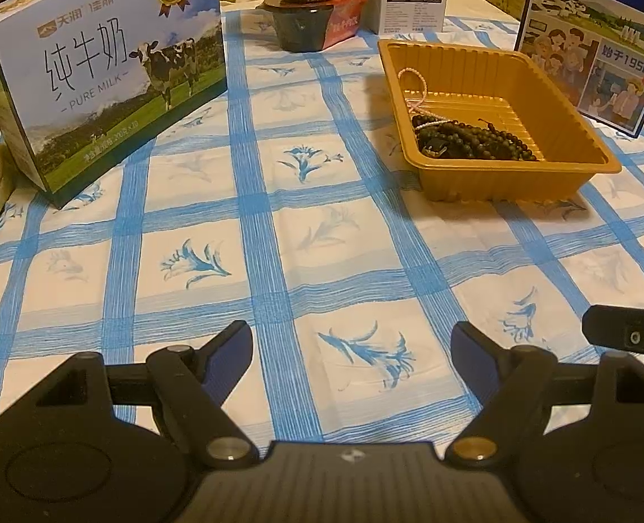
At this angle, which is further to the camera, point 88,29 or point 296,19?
point 296,19

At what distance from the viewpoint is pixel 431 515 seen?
0.156ft

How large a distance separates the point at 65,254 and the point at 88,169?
3.97 inches

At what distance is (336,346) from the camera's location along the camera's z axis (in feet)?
0.896

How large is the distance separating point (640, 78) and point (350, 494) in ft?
2.062

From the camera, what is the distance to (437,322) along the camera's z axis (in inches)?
11.17

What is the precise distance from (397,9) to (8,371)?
0.741m

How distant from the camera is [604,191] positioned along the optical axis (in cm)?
38.2

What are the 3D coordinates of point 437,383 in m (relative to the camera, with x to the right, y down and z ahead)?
(0.072, 0.079, 0.254)

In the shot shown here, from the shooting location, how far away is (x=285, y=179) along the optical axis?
385 millimetres

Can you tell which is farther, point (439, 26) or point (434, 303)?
point (439, 26)

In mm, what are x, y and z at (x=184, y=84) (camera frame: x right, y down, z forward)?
(-162, -201, 437)

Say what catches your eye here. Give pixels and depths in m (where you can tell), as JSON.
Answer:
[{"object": "gold plastic tray", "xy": [532, 105], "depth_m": 0.442}, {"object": "thin pale bead string", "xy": [415, 86]}, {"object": "dark bead necklace", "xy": [476, 143]}, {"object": "dark blue milk carton", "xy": [606, 21], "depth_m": 0.394}, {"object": "pale blue milk carton", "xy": [110, 66], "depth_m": 0.341}]

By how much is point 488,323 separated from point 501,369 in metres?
0.205

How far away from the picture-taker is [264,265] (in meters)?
0.319

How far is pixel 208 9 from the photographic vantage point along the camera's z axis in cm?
40.5

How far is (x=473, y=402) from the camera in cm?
24.4

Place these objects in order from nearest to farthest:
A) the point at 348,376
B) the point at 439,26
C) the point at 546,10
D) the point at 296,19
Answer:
the point at 348,376 → the point at 546,10 → the point at 296,19 → the point at 439,26
